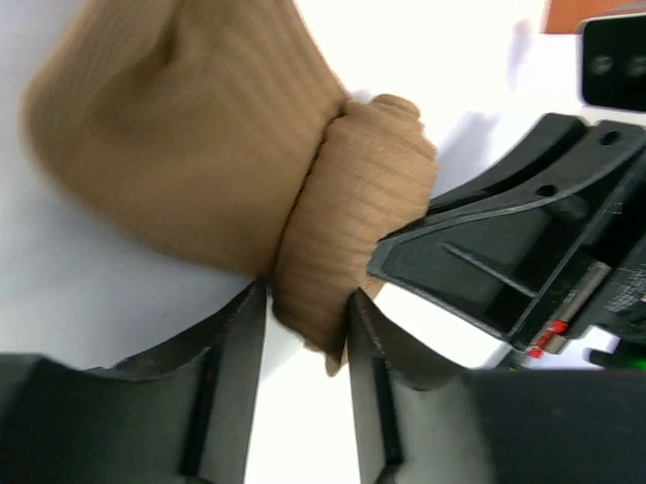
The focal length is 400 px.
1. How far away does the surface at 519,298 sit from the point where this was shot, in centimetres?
Close to 17.0 centimetres.
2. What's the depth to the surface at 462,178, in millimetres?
That's 250 millimetres.
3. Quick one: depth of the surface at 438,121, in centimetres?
Somewhere near 20.8 centimetres.
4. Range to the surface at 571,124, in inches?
The depth is 6.9 inches.
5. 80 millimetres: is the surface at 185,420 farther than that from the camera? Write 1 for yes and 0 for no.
0
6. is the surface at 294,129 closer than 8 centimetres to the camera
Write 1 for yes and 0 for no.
0
